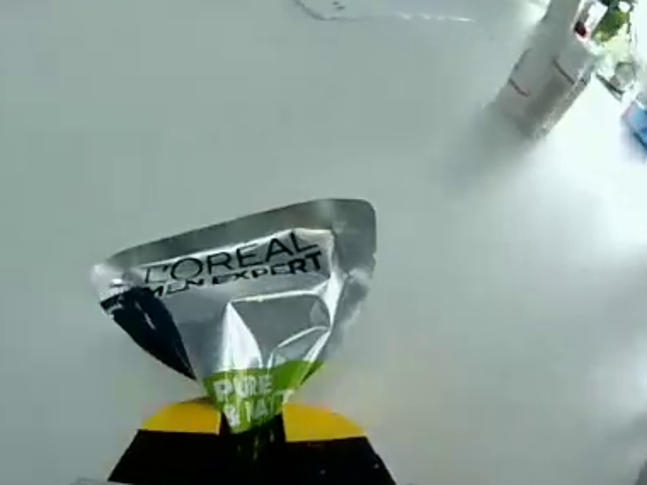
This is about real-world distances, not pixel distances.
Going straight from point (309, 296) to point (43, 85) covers 25 centimeters.
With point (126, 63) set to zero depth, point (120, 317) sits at -12 centimeters.
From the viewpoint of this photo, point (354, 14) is 34 centimeters away.
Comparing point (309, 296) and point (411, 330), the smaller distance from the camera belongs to point (309, 296).
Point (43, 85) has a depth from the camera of 19 centimeters.
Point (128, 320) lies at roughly 10 centimeters from the camera.
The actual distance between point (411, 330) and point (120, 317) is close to 15 centimeters.
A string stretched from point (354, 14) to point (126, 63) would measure 25 centimeters.
